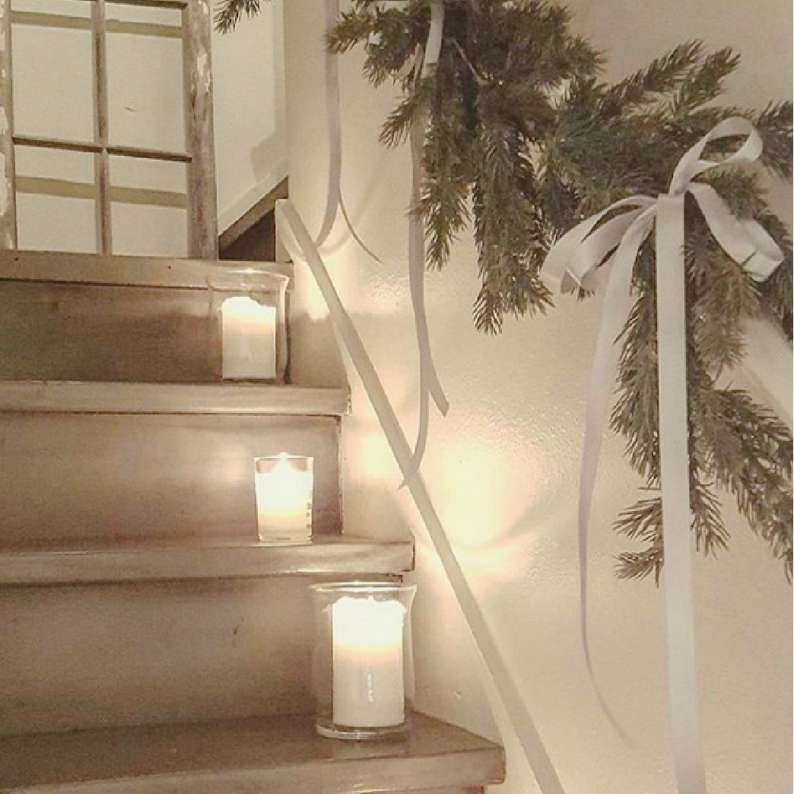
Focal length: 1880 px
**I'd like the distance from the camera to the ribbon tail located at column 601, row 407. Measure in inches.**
Depth: 61.6 inches.

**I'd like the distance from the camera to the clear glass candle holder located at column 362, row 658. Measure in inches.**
Depth: 82.3 inches.

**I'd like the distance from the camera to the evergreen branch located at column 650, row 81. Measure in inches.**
Depth: 61.8 inches.

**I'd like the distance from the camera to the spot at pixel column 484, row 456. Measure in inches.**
Depth: 83.2 inches.

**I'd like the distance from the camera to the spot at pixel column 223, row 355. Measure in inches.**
Depth: 105.3 inches.

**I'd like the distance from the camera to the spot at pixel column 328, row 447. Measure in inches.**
Depth: 100.3 inches.

